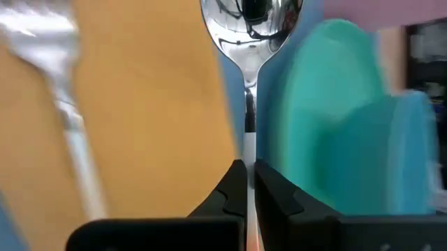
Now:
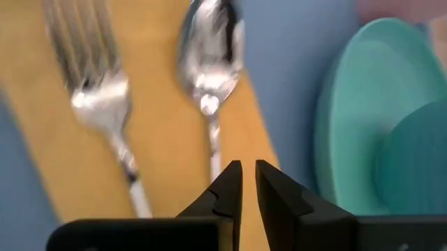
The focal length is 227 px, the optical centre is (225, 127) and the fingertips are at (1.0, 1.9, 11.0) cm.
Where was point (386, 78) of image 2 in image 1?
[339, 76]
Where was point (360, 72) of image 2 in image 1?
[318, 66]
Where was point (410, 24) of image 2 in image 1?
[362, 30]
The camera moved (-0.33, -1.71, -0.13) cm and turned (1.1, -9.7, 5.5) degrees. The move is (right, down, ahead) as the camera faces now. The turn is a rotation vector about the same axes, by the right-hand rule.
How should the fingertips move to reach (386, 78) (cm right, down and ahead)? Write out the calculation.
Match in image 1: (339, 76)
Lens distortion: small
Corrected for the turn = (339, 76) rotated by (-1.1, 9.7, -5.5) degrees = (385, 62)
Disparity in y = 62 - 78 = -16 px
Pixels from centre = 62 - 127 = -65 px
Depth = (focal length · move down - pixels from centre · move ahead) / disparity = (227 · (-1.71) - (-65) · (-0.13)) / (-16) = (-388.17 - 8.45) / (-16) = -396.62 / (-16) = 24.8 cm
Right of the camera ≈ 17.9 cm
Down from the camera ≈ -5.5 cm
From the fingertips = (right, down, depth) - fingertips = (17.9, -5.5, 24.8) - (1.0, 1.9, 11.0) = (16.9, -7.4, 13.8) cm
Would closing now pinch that exact spot? no
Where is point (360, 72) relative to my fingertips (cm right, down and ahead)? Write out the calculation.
Match in image 1: (318, 66)
Lens distortion: small
Corrected for the turn = (318, 66) rotated by (-1.1, 9.7, -5.5) degrees = (359, 54)
Disparity in y = 54 - 72 = -18 px
Pixels from centre = 54 - 127 = -73 px
Depth = (focal length · move down - pixels from centre · move ahead) / disparity = (227 · (-1.71) - (-73) · (-0.13)) / (-18) = (-388.17 - 9.49) / (-18) = -397.66 / (-18) = 22.1 cm
Right of the camera ≈ 13.3 cm
Down from the camera ≈ -5.4 cm
From the fingertips = (right, down, depth) - fingertips = (13.3, -5.4, 22.1) - (1.0, 1.9, 11.0) = (12.3, -7.3, 11.1) cm
Would closing now pinch that exact spot? no
